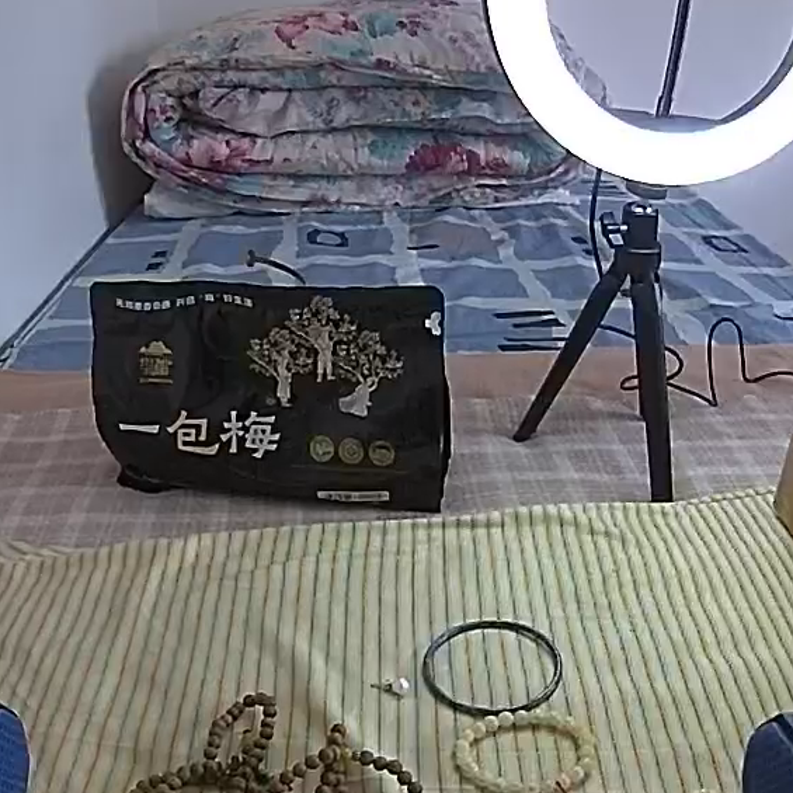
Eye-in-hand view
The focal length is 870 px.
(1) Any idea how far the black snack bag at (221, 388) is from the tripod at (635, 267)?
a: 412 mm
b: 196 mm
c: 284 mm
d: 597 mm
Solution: c: 284 mm
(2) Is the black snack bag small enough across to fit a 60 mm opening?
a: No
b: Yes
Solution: a: No
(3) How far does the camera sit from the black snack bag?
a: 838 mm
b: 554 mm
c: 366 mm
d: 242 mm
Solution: b: 554 mm
